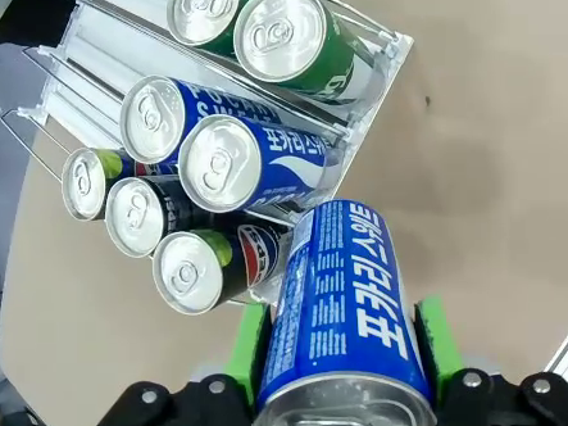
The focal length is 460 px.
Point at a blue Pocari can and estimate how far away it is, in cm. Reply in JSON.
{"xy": [345, 395], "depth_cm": 10.3}
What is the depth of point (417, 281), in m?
0.35
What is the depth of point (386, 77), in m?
0.34
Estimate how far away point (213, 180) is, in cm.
24.1
